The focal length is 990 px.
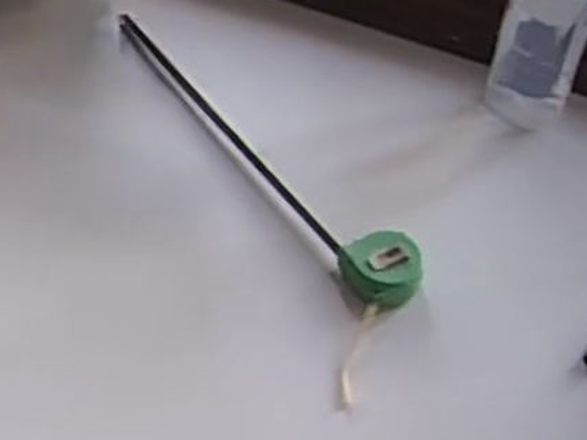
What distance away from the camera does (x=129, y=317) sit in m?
0.886

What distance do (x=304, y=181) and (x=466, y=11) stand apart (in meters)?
0.251

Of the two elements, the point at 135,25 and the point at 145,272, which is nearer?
the point at 145,272

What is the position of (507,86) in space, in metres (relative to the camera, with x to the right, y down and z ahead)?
(0.226, -0.140, 1.044)

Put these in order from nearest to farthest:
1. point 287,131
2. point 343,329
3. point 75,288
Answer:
point 343,329
point 75,288
point 287,131

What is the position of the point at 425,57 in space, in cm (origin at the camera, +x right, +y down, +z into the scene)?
(14.4, -17.7, 108.1)

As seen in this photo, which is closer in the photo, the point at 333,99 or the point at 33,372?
the point at 33,372

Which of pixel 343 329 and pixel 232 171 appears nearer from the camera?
pixel 343 329

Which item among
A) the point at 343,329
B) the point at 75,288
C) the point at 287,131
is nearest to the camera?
the point at 343,329

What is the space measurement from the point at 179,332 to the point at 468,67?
1.432 feet

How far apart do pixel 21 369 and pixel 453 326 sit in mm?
376

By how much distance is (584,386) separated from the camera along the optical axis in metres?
0.802

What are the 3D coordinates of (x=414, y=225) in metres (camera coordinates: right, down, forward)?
(0.116, 0.005, 0.946)

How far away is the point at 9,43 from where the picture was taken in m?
1.091

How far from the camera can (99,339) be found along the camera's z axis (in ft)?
2.883

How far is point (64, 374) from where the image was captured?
33.96 inches

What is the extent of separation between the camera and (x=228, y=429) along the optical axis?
0.813m

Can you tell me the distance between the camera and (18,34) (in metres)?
1.099

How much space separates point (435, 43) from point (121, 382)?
19.87 inches

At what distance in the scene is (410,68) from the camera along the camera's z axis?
1069 millimetres

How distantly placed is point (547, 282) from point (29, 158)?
0.524m

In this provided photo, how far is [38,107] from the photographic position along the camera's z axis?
1040mm

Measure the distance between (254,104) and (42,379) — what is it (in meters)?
0.375
